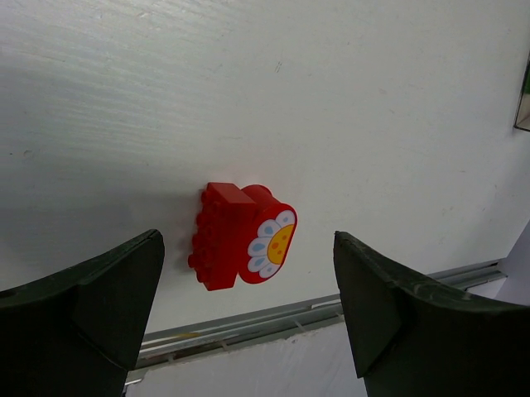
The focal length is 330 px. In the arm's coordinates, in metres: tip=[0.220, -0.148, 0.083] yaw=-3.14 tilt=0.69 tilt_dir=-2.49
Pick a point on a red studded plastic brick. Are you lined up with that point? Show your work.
Red studded plastic brick: pixel (245, 227)
Where the gripper would land if it went straight down: (187, 183)
Offset right in the picture ~ 0.023 m
Offset up in the picture ~ -0.024 m
Picture right, in the arm's axes = (cos(yaw), sin(yaw)) = (cos(-3.14), sin(-3.14)) = (-1.000, -0.002)
Picture up, in the arm's axes = (-sin(yaw), cos(yaw)) = (0.002, -1.000)
Move = offset right * picture right + offset up * picture up = 0.023 * (-1.000, -0.002) + (-0.024) * (0.002, -1.000) = (-0.023, 0.024) m
Goal = tip + move = (0.220, -0.148) + (-0.023, 0.024) = (0.197, -0.124) m
Distance to move = sqrt((-0.023)**2 + 0.024**2) = 0.033 m
Lined up (within 0.02 m)? 0.033 >= 0.02, so no
